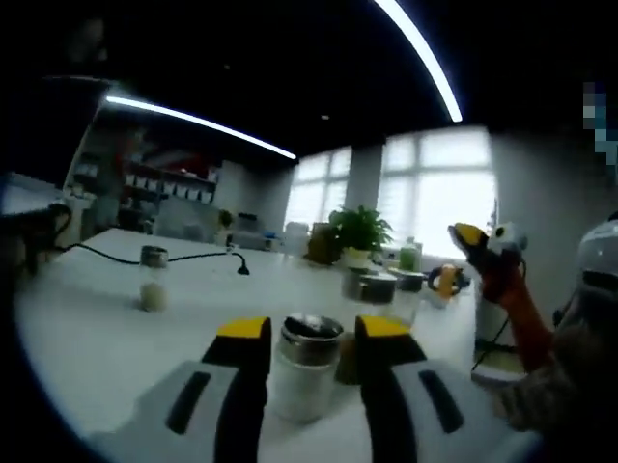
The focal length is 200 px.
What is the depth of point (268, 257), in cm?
105.3
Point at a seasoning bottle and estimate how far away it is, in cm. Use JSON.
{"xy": [153, 259], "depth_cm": 20.3}
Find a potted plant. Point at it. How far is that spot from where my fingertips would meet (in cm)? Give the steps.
Where the fingertips would meet: pixel (310, 305), depth: about 12.4 cm
Potted plant: pixel (361, 233), depth: about 102.9 cm
Forward = object depth - fingertip depth = 102.9 - 12.4 = 90.5 cm
Right of the fingertips: about 24.9 cm
Down from the fingertips: about -2.2 cm
Straight-line distance = sqrt(forward^2 + right^2 + down^2) = sqrt(90.5^2 + 24.9^2 + (-2.2)^2) = 93.9 cm
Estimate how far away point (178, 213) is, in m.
1.257
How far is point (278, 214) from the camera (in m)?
4.967
